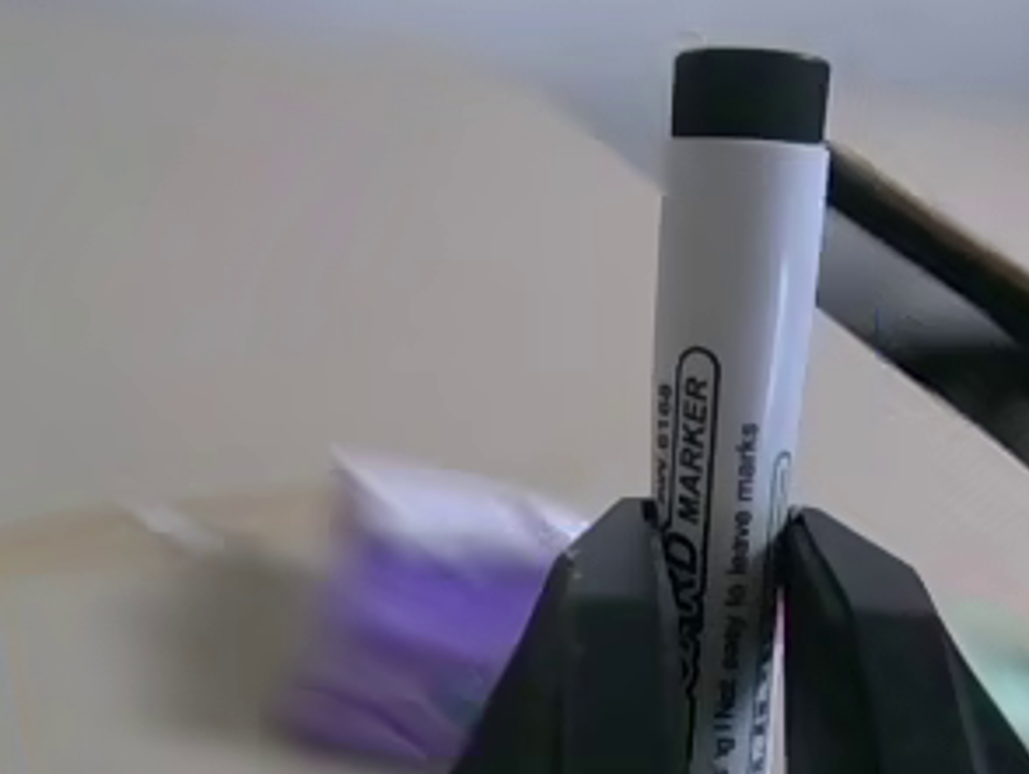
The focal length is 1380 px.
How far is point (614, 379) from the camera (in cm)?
77.4
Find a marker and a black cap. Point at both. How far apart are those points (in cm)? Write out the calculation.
Marker: pixel (747, 159), depth: about 11.5 cm
Black cap: pixel (729, 92), depth: about 11.4 cm
Difference across the image: about 0.6 cm
Depth difference = 11.5 - 11.4 = 0.1 cm
Straight-line distance = sqrt(difference across the image^2 + depth difference^2) = sqrt(0.6^2 + 0.1^2) = 0.6 cm
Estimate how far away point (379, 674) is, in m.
0.464
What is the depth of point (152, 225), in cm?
72.6
